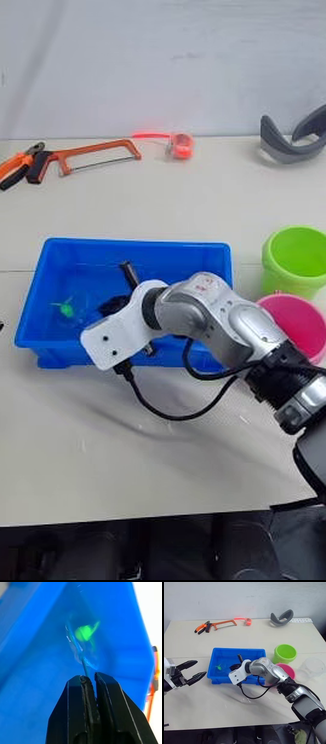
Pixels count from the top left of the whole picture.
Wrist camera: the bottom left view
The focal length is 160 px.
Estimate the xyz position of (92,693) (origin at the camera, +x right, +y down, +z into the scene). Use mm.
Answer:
(5, 14, 74)

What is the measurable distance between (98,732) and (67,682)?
27mm

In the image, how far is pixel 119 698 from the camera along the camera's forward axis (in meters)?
0.07

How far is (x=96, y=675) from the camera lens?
0.08 m

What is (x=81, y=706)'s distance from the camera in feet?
0.21

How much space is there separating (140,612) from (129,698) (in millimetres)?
168

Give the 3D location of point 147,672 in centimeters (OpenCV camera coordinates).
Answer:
(10.5, 1.5, 26.1)

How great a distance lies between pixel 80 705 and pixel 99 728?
0.01 metres

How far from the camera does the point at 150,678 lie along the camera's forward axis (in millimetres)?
254

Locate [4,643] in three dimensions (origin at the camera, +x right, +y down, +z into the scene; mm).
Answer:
(-34, -9, 71)

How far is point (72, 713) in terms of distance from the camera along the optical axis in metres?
0.06

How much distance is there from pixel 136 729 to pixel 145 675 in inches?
8.53

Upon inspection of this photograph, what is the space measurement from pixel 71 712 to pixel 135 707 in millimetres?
26

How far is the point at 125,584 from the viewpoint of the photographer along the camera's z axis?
17.6 cm

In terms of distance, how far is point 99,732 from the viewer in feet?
0.20

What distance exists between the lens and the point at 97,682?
0.264ft

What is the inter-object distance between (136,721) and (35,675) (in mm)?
124

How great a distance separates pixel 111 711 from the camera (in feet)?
0.20
